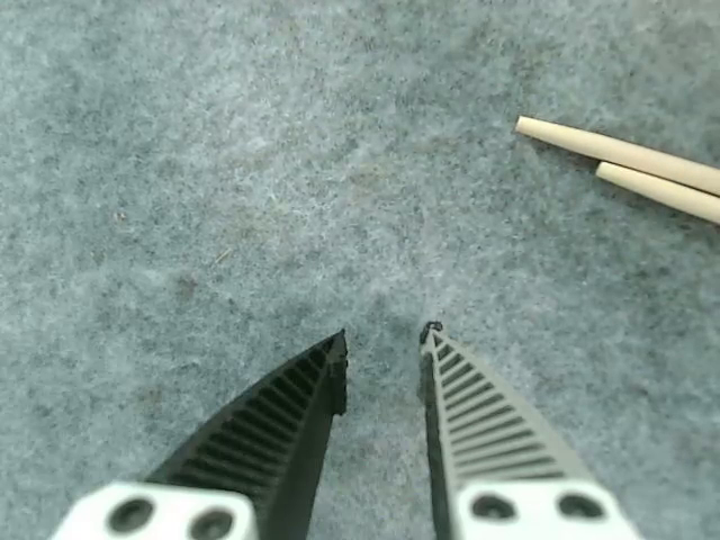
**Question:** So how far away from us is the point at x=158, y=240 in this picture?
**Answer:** 0.138m

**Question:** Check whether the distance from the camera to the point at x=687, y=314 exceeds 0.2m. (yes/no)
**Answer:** No

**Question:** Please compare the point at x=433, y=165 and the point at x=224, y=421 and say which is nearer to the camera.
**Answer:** The point at x=224, y=421

